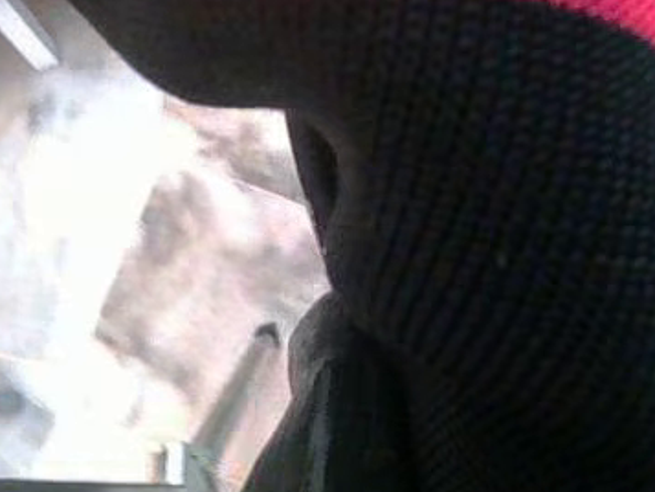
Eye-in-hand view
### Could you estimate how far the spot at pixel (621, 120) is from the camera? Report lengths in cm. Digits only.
5.4

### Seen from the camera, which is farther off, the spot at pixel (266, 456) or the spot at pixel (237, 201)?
spot at pixel (237, 201)

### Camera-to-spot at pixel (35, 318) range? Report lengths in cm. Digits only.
94.1

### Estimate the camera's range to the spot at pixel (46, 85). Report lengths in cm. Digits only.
110.0

